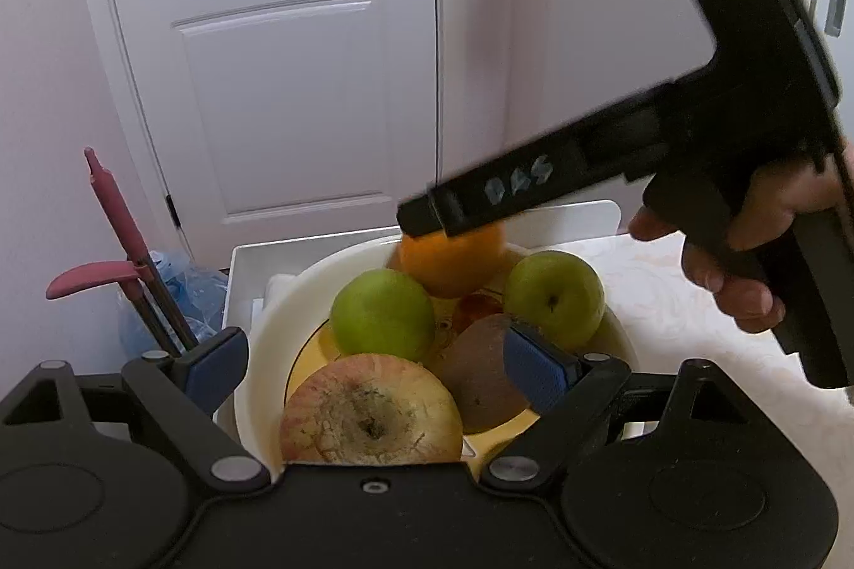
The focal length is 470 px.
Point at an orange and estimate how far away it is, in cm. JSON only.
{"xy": [457, 266], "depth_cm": 23.9}
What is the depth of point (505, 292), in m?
0.230
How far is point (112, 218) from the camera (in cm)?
36.2
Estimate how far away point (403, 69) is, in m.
1.129
